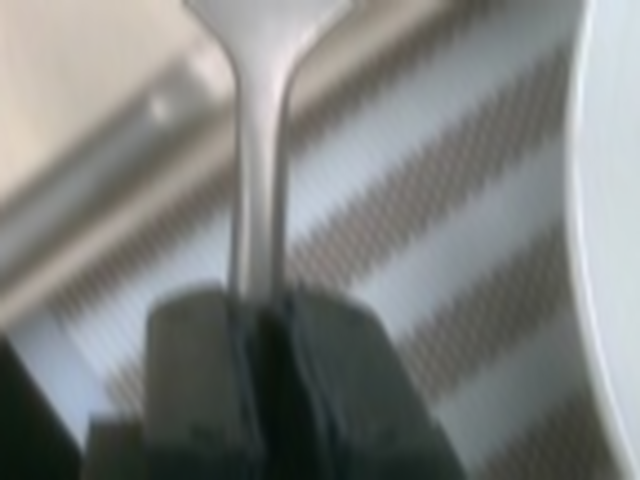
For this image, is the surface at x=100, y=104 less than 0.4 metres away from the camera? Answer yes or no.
yes
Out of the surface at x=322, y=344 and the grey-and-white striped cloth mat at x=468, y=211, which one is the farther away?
the grey-and-white striped cloth mat at x=468, y=211
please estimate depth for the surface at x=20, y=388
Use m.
approximately 0.149 metres
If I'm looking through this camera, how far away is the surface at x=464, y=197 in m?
approximately 0.160 metres
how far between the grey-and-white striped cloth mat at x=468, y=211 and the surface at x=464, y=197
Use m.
approximately 0.002 metres
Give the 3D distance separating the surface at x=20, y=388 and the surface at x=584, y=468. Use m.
approximately 0.088 metres
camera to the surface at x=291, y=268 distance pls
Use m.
approximately 0.156 metres
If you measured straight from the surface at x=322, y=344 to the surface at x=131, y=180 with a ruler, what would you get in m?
approximately 0.072 metres
